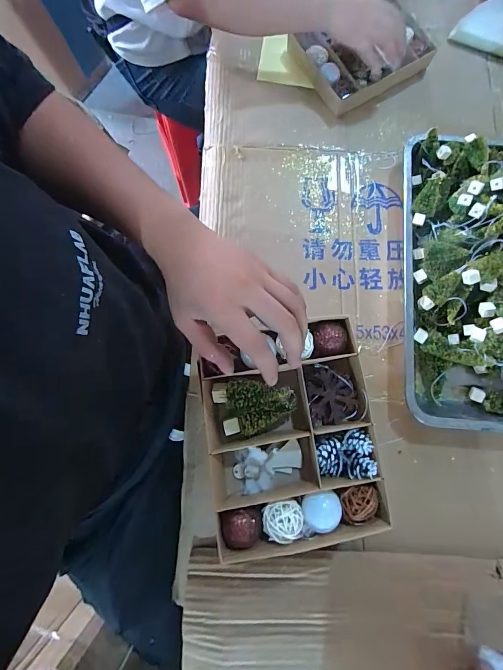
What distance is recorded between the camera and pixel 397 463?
509 millimetres

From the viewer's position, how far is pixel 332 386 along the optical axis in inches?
15.17

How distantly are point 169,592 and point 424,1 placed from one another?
1.083 metres

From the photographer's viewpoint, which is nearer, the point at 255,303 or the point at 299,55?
the point at 255,303

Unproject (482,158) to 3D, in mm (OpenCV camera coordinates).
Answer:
(338, -260, 453)

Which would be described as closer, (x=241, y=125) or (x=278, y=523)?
(x=278, y=523)

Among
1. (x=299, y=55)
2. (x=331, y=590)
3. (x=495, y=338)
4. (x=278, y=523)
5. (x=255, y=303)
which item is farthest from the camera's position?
(x=299, y=55)

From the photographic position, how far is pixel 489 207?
43.2 cm

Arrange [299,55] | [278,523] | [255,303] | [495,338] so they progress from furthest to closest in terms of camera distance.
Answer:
[299,55], [495,338], [278,523], [255,303]

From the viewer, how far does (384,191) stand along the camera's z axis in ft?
1.791

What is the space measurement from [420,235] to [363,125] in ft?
0.737

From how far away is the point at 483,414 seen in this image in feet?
1.577

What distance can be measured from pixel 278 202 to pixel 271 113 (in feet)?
0.570

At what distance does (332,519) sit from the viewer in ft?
1.179

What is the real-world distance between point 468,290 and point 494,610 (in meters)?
0.403

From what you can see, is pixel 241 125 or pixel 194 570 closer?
pixel 194 570

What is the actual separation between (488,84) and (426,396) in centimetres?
55.3

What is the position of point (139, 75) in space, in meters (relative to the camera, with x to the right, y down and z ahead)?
(-0.250, -0.590, 0.730)

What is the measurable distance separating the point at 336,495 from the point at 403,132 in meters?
0.569

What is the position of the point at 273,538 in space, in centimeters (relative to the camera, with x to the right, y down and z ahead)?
(2.4, 18.4, 35.8)

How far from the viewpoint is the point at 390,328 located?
526 millimetres

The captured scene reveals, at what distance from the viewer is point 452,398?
0.519 metres

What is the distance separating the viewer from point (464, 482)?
20.03 inches
